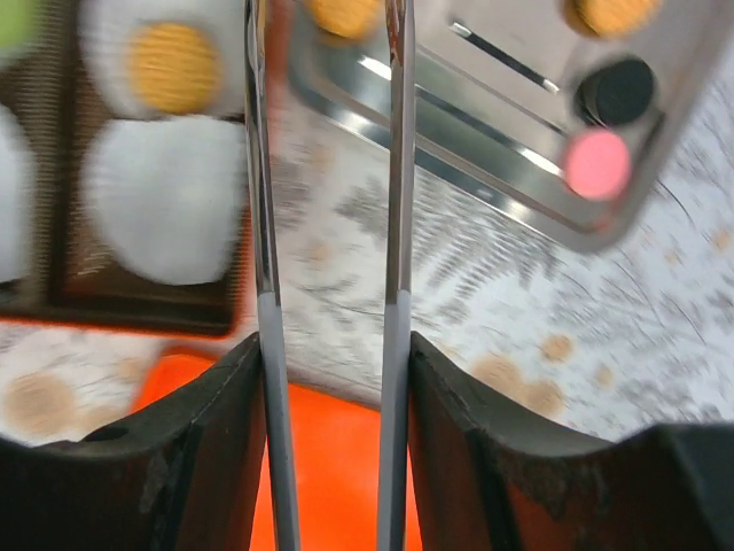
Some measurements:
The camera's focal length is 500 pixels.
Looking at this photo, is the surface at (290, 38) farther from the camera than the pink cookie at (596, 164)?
No

